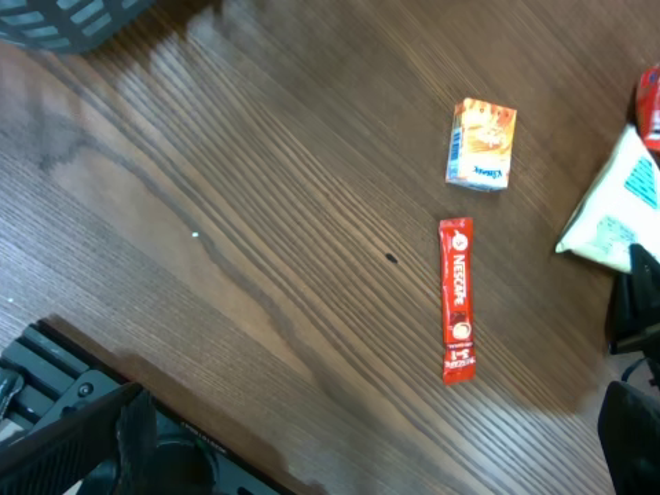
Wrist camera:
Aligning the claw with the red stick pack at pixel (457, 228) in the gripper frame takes 7.4 centimetres to the right and 9.3 centimetres down.
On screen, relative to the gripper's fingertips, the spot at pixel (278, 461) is lower.
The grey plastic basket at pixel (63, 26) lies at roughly 26.9 centimetres from the camera.
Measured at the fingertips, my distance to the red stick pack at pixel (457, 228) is 33.1 centimetres.
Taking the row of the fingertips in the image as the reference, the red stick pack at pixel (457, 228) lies above it.
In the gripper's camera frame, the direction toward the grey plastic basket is up.
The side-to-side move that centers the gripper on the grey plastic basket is 19.1 centimetres to the left.
